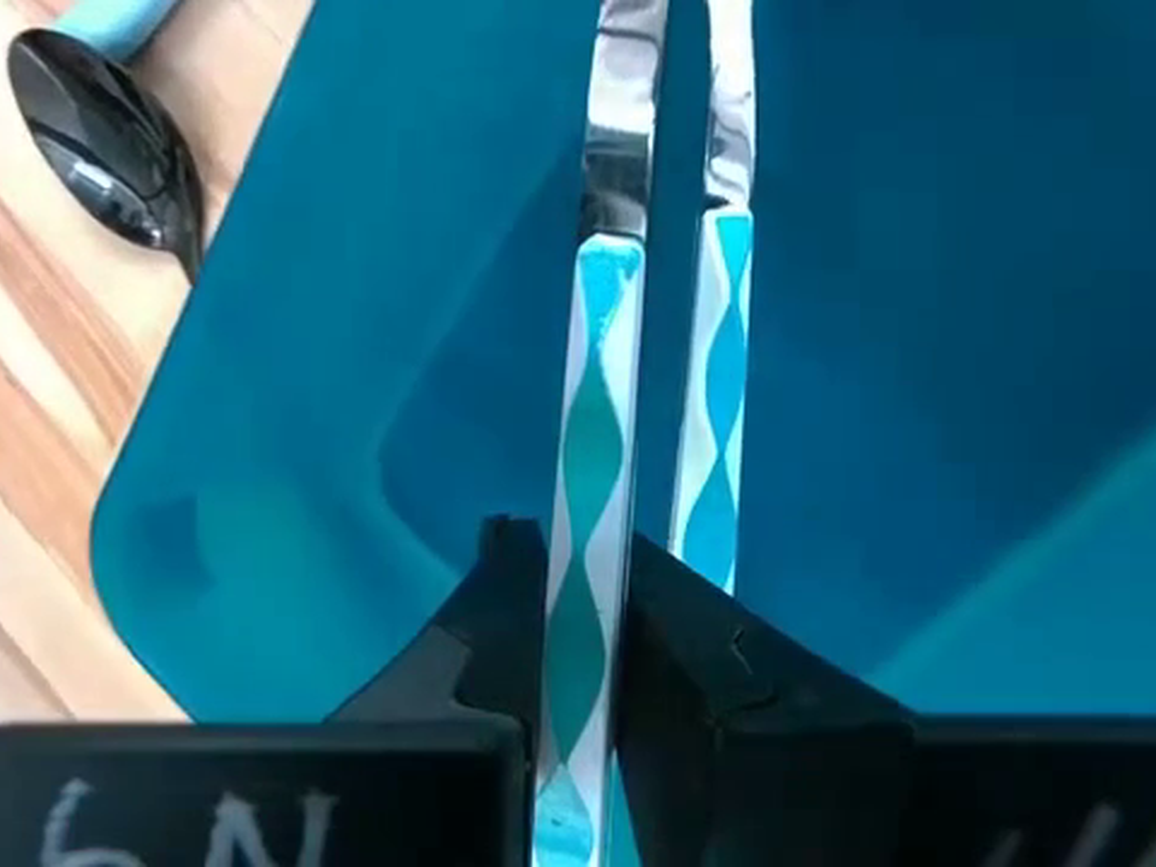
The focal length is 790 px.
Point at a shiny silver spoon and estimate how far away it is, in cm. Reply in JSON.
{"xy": [109, 136], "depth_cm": 17.2}
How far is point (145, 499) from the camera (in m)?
0.130
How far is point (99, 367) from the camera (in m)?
0.217
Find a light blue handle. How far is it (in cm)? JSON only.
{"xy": [119, 39], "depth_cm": 17.9}
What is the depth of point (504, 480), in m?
0.167
